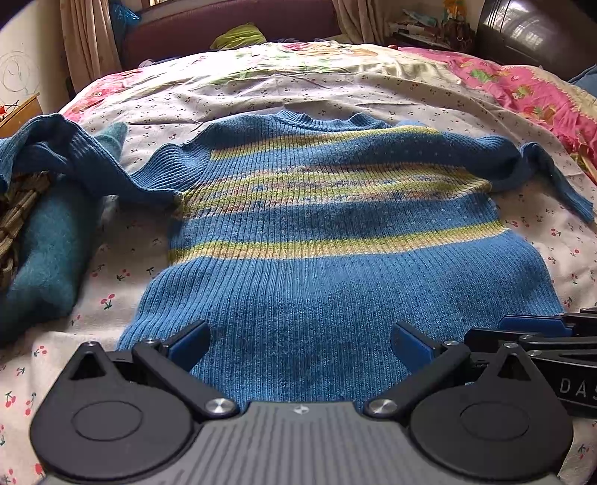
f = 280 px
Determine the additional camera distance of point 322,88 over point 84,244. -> 27.0 centimeters
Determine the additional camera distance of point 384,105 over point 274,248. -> 18.5 centimeters
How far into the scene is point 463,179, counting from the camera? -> 27.0 centimeters
